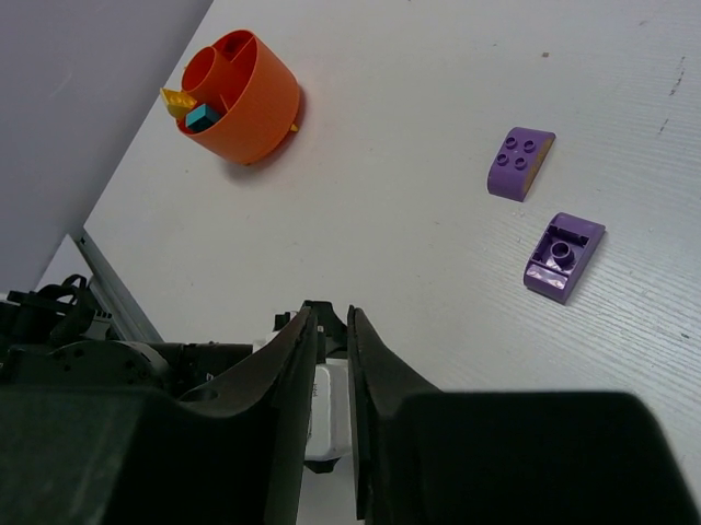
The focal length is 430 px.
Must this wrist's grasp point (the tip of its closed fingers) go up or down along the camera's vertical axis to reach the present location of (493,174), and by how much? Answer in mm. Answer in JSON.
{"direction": "up", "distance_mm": 96}

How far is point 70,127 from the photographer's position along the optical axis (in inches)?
31.51

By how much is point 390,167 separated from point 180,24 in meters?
0.669

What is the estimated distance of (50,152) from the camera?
2.615ft

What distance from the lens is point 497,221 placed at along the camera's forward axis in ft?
1.192

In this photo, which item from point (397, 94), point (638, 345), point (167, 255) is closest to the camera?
point (638, 345)

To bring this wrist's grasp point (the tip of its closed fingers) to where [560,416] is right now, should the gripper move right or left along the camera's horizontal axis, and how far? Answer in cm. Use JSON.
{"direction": "right", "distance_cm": 2.2}

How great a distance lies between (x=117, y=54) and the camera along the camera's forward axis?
0.799 metres

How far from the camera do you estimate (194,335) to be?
0.546 meters

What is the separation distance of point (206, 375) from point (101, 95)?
0.786m

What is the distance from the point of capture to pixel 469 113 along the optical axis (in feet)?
1.359

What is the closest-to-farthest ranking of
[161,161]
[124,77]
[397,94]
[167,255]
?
1. [397,94]
2. [167,255]
3. [161,161]
4. [124,77]

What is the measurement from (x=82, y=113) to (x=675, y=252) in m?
0.935

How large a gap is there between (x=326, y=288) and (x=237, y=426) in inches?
15.70

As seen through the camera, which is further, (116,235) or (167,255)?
(116,235)

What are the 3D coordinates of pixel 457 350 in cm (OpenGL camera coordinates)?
(8.7, -6.6, -34.9)

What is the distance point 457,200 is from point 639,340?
0.182m

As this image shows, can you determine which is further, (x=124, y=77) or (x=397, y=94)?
(x=124, y=77)

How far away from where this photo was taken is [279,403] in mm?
74

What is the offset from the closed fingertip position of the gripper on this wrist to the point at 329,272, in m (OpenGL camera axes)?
(-0.017, 0.013, -0.303)

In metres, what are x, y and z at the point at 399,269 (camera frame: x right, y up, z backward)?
(0.045, 0.000, -0.404)

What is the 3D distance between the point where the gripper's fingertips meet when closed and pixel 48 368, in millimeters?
135

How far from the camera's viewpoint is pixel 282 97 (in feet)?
1.697

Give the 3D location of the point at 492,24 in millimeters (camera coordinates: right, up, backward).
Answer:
(144, 249, -431)

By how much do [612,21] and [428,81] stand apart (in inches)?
6.67

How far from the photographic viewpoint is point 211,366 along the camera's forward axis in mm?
260

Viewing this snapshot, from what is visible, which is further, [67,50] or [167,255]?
[67,50]
